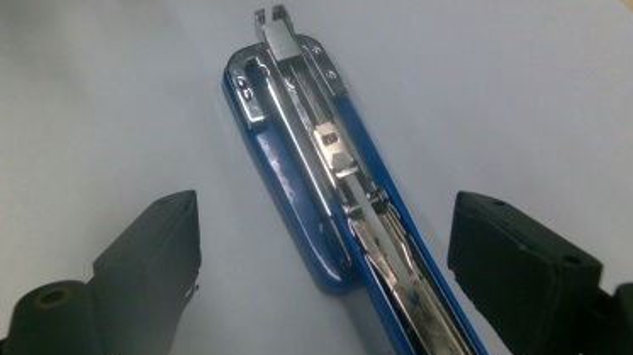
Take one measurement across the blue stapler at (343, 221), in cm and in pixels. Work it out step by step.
Actual size ≈ 4.6 cm
Endpoints: (299, 246), (397, 193)
Size in the image = sqrt((397 - 299)^2 + (246 - 193)^2) = 111 px
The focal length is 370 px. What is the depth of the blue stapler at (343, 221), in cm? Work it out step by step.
Depth = focal length * actual size / size in the image = 370 * 4.6 / 111 = 15.3 cm
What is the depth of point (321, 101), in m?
0.161
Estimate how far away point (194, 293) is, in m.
0.156
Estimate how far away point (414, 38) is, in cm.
21.9
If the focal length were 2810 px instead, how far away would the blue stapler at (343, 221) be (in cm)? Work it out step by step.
Depth = focal length * actual size / size in the image = 2810 * 4.6 / 111 = 116.5 cm
